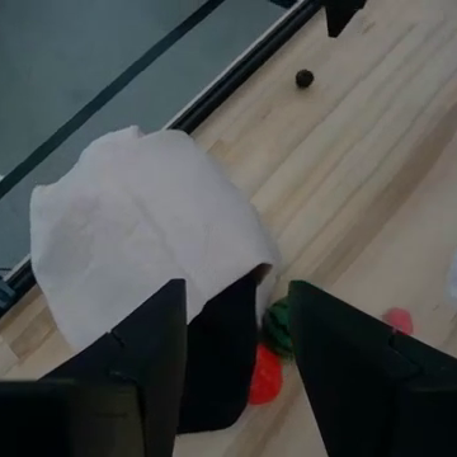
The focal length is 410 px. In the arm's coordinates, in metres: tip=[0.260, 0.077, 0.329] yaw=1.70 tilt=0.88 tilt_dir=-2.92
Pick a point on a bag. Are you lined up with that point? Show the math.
Bag: at (144, 229)
Where the gripper would land, going straight down: (256, 422)
Gap right in the picture ≈ -0.067 m
Gap up in the picture ≈ 0.106 m
Picture right, in the arm's axes = (cos(yaw), sin(yaw)) = (cos(1.70), sin(1.70)) = (-0.129, 0.992)
Picture up, in the arm's axes = (-sin(yaw), cos(yaw)) = (-0.992, -0.129)
Move = gap right × picture right + gap up × picture up = -0.067 × (-0.129, 0.992) + 0.106 × (-0.992, -0.129) = (-0.097, -0.080) m
New position = tip + move = (0.260, 0.077) + (-0.097, -0.080) = (0.163, -0.003) m
Length of the move = √((-0.097)² + (-0.080)²) = 0.126 m
Lined up (within 0.02 m)? 0.126 ≥ 0.02, so no
